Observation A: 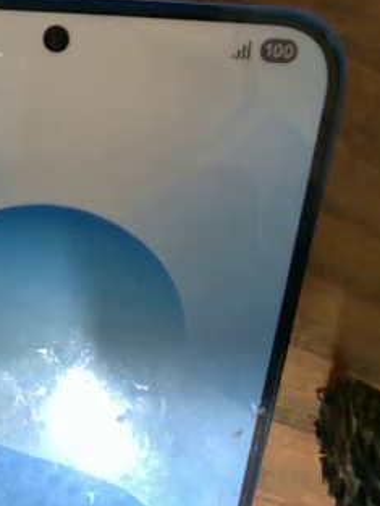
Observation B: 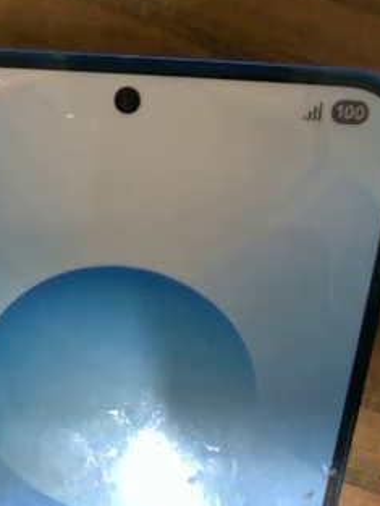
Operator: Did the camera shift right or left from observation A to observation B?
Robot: left
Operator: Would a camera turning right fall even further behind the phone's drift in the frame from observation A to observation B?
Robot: no
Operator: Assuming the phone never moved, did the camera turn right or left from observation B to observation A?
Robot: right
